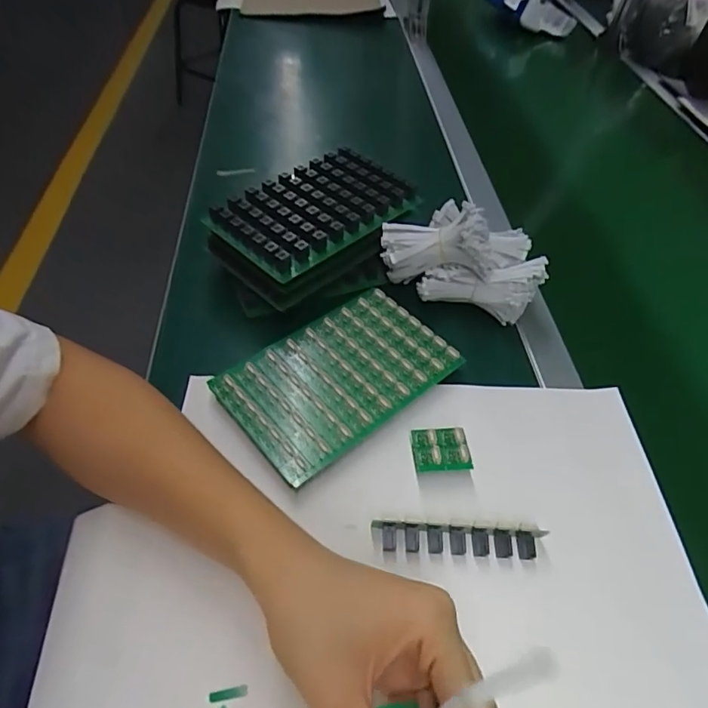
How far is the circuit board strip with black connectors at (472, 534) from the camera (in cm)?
35.1
